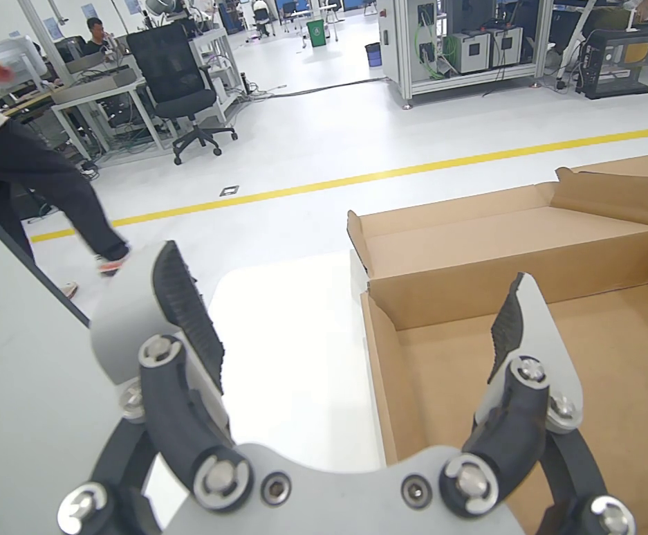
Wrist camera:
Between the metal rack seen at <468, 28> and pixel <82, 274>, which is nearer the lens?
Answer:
Pixel <82, 274>
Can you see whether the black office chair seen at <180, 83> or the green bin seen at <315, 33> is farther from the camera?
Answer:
The green bin
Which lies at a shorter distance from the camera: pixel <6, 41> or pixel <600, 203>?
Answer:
Pixel <600, 203>
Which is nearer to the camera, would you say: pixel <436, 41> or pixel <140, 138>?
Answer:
Pixel <436, 41>
